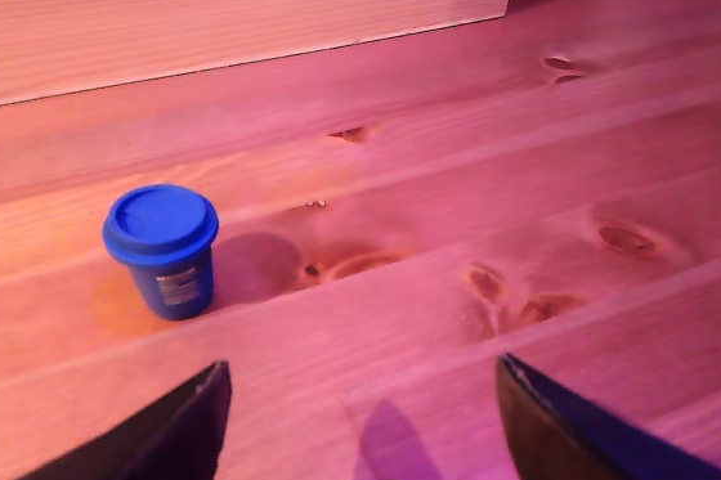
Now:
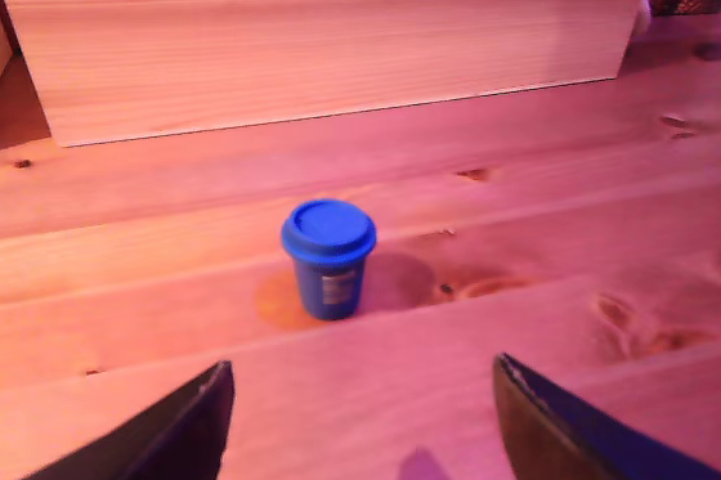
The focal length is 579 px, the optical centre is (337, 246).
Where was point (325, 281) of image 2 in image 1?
[160, 281]
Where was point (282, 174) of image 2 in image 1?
[136, 146]
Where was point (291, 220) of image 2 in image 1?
[112, 216]
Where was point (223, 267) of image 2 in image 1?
[58, 264]
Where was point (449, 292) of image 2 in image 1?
[315, 275]
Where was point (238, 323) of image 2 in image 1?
[72, 333]
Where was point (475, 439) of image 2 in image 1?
[331, 444]
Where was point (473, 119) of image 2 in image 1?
[353, 69]
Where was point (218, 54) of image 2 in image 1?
[45, 8]
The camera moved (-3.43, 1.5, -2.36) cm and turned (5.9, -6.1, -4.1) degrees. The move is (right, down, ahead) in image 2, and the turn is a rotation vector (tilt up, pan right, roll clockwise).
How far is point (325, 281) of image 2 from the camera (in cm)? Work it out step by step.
In image 1: (160, 281)
Lens distortion: small
Corrected for the turn = (160, 281) rotated by (-5.9, 6.1, 4.1) degrees = (220, 329)
Disparity in x = 220 − 325 = -105 px
Pixels from centre = 220 − 337 = -117 px
Depth = (focal length × move right − pixels from centre × move ahead) ÷ disparity = (579 × (-3.43) − (-117) × (-2.36)) ÷ (-105) = (-1985.97 − 276.12) ÷ (-105) = -2262.09 ÷ (-105) = 21.5 cm
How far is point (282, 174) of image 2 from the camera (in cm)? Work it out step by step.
In image 1: (136, 146)
Lens distortion: small
Corrected for the turn = (136, 146) rotated by (-5.9, 6.1, 4.1) degrees = (210, 197)
Disparity in x = 210 − 282 = -72 px
Pixels from centre = 210 − 337 = -127 px
Depth = (focal length × move right − pixels from centre × move ahead) ÷ disparity = (579 × (-3.43) − (-127) × (-2.36)) ÷ (-72) = (-1985.97 − 299.72) ÷ (-72) = -2285.69 ÷ (-72) = 31.7 cm
